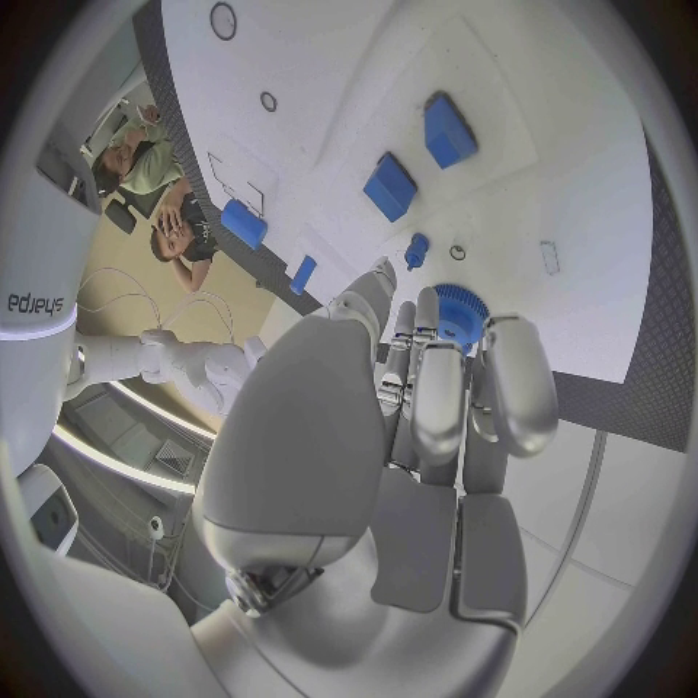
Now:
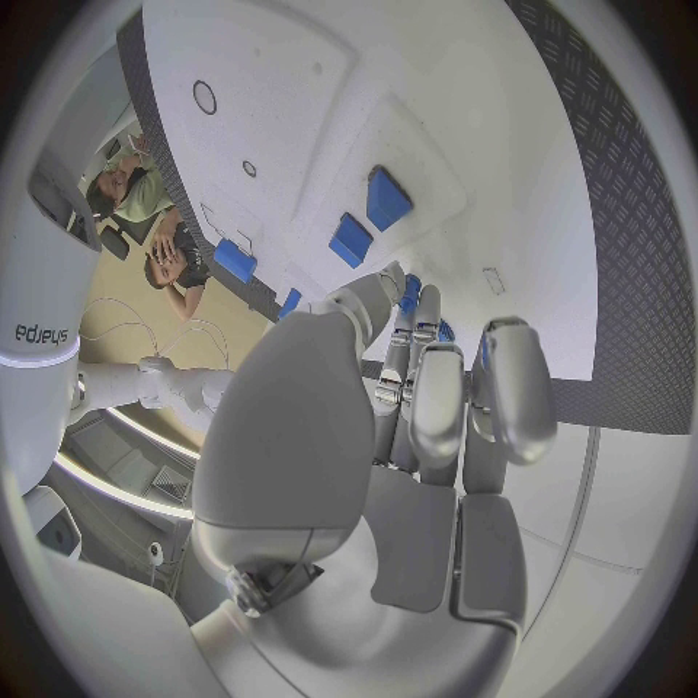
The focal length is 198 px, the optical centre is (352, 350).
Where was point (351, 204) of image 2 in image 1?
[395, 141]
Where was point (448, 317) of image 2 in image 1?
[491, 297]
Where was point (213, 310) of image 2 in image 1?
[219, 284]
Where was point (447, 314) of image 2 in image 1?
[490, 294]
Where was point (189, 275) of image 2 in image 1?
[196, 249]
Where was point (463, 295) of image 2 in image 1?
[510, 272]
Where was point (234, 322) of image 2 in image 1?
[241, 297]
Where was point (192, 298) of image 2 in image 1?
[199, 272]
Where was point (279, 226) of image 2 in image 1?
[298, 176]
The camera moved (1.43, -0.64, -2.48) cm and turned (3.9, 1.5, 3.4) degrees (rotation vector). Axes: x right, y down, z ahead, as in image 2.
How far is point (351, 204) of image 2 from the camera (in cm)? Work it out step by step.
In image 1: (395, 141)
Lens distortion: too large to triangulate
Depth ≈ 10.2 cm
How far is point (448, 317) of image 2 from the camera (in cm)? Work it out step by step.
In image 1: (491, 297)
Lens distortion: too large to triangulate
Depth ≈ 15.3 cm
